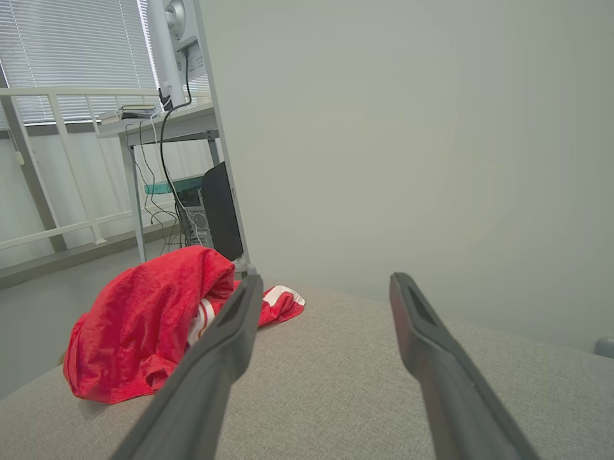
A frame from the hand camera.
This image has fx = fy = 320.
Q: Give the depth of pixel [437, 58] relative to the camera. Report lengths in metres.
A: That's 0.571 m.
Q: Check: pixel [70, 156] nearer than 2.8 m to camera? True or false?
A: true
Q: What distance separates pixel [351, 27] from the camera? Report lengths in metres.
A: That's 0.655 m.
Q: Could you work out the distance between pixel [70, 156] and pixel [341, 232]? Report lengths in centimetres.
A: Best guess: 219.3 cm.
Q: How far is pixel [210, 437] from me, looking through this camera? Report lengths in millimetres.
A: Looks like 61 mm.
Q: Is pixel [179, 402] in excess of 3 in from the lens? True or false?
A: false
